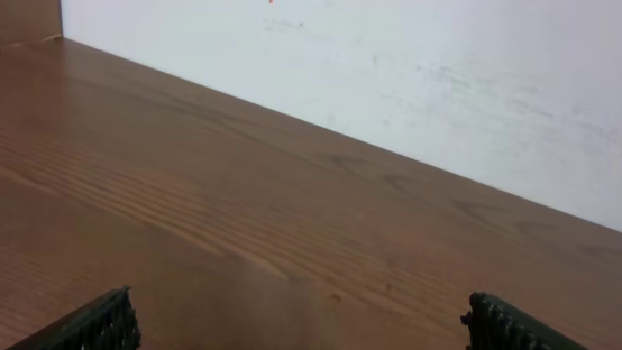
measured depth of the surface at column 209, row 258: 318 millimetres
dist the surface at column 591, row 241 to the surface at column 337, row 334: 480 millimetres
farther object (the surface at column 283, row 239 | the surface at column 47, row 323): The surface at column 283, row 239
distance from camera to the surface at column 147, row 347: 240 millimetres
depth reading for the surface at column 337, row 334: 289 millimetres
farther one between the surface at column 591, row 241 and the surface at column 120, row 258: The surface at column 591, row 241
